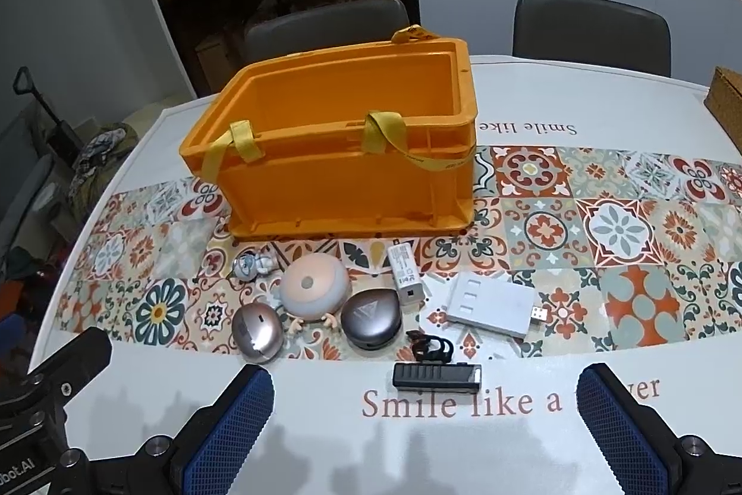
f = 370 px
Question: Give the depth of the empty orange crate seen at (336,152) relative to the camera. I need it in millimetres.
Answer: 304 mm

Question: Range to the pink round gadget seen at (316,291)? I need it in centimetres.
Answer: 32.9 cm

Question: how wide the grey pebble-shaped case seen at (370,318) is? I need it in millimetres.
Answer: 56 mm

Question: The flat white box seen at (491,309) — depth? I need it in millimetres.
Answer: 324 mm

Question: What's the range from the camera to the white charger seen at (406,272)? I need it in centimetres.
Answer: 33.0 cm

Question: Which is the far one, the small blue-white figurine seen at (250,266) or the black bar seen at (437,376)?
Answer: the small blue-white figurine

